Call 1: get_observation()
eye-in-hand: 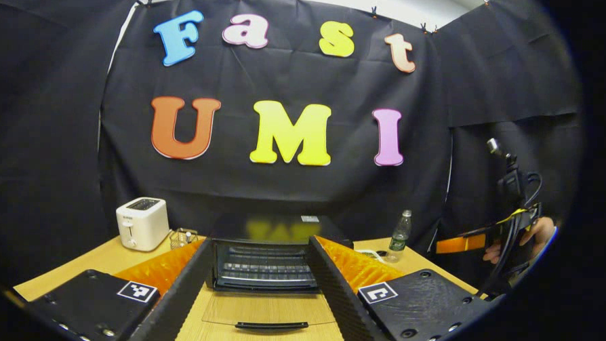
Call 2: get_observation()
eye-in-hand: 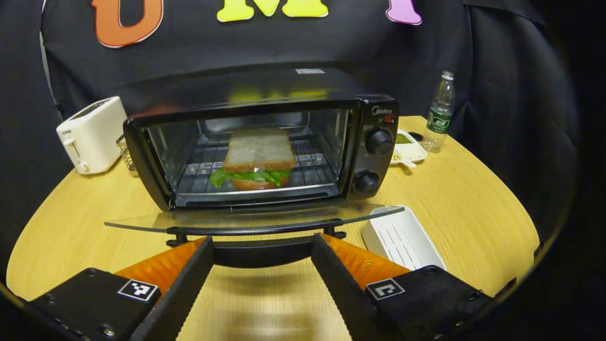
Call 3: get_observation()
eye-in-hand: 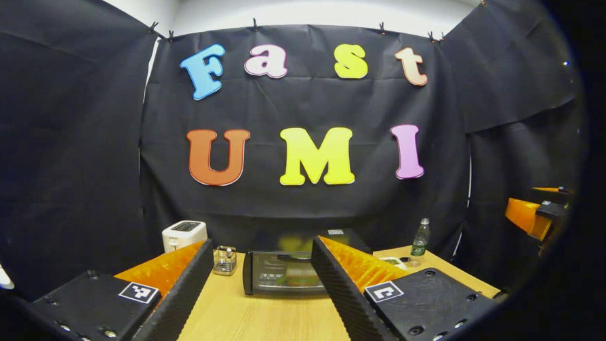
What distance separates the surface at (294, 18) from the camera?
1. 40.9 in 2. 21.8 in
1.
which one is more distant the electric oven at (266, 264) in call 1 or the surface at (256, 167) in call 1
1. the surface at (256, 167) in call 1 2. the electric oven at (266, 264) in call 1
1.
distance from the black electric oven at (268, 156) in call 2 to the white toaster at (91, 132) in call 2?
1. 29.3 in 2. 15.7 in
2.
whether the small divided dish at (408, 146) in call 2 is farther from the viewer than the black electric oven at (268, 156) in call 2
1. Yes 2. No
1.
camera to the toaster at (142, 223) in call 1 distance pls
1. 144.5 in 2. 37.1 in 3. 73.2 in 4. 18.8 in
4.
